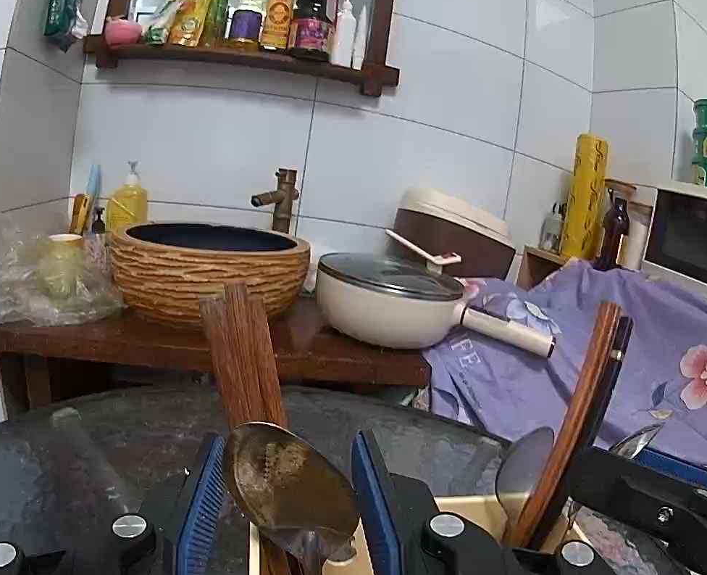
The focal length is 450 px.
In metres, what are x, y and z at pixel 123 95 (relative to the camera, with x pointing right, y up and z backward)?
(-0.546, 0.492, -0.920)

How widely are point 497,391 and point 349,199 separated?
2.037 feet

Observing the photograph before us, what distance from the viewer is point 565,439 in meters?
0.181

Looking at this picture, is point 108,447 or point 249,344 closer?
point 249,344

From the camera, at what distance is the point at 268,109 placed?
102.7 cm

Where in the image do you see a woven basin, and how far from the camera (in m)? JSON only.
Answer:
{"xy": [211, 268], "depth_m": 0.662}

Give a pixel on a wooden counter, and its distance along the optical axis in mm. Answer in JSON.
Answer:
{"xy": [146, 341], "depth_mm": 639}

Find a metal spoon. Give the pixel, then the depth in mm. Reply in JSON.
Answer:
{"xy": [292, 486], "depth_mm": 115}

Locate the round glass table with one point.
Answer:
(1,493)

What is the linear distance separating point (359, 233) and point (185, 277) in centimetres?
59.2

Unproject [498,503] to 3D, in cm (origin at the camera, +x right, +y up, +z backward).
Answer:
(6.9, -9.5, -17.8)

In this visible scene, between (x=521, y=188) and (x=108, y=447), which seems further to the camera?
(x=521, y=188)

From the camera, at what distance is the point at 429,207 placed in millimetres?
975

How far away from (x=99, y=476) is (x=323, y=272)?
543 millimetres

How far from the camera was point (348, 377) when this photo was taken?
72.6cm

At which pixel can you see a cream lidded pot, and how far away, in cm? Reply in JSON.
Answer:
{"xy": [393, 297], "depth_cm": 73.2}

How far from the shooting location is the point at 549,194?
128.8 cm

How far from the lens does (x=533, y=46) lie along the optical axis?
115.4 cm

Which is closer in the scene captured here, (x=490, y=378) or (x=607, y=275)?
(x=490, y=378)

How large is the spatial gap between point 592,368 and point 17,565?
22.4cm

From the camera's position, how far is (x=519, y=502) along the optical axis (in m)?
0.174

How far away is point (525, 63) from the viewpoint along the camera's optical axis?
3.813 ft

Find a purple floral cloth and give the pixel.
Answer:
[690,377]
